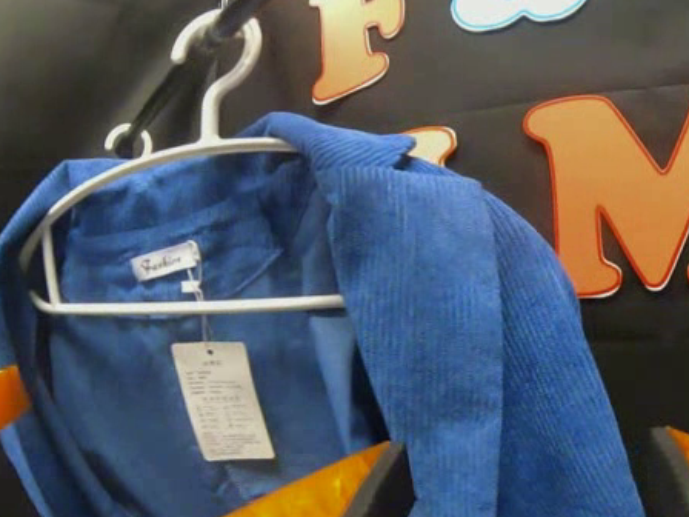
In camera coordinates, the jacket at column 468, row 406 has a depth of 21.1 cm.
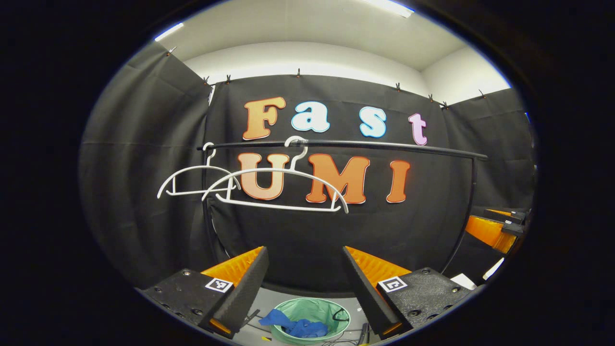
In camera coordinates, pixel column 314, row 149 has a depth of 84.0 cm.
